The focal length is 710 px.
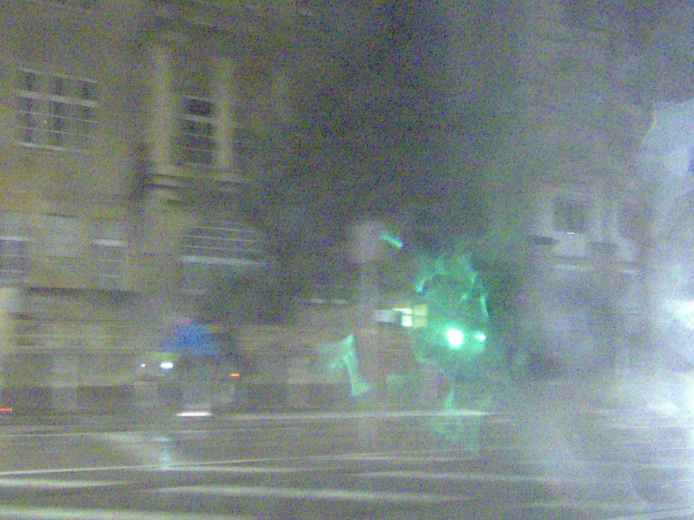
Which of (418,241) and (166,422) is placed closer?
(166,422)

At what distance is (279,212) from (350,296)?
4011mm

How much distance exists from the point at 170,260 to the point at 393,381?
635cm

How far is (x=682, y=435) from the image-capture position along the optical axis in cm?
1113

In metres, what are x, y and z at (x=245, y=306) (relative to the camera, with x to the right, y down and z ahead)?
(-2.79, 1.21, 19.50)

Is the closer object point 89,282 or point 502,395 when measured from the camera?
point 502,395

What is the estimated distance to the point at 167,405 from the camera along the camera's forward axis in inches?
441

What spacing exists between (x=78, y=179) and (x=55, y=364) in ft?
25.9

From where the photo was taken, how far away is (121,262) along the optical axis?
21.0 metres

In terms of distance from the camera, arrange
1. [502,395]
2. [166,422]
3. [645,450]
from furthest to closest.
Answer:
1. [502,395]
2. [166,422]
3. [645,450]

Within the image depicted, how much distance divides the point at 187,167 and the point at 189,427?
10.6 m

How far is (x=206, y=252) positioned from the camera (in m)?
20.6

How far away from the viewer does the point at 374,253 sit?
57.5 feet

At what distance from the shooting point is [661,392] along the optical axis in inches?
698

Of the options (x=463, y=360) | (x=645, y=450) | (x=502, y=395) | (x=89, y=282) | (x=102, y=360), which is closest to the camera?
(x=645, y=450)

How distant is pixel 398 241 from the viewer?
17.3 meters

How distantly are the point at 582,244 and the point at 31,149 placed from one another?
22760 mm

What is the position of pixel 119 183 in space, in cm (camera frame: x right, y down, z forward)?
(-686, -224, 2096)

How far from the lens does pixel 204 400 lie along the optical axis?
38.1 feet

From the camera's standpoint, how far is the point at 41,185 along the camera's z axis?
19.5 metres

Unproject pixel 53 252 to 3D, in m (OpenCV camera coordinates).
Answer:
(-8.49, -0.26, 19.68)

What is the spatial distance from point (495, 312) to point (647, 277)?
142 inches

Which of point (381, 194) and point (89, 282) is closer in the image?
point (381, 194)
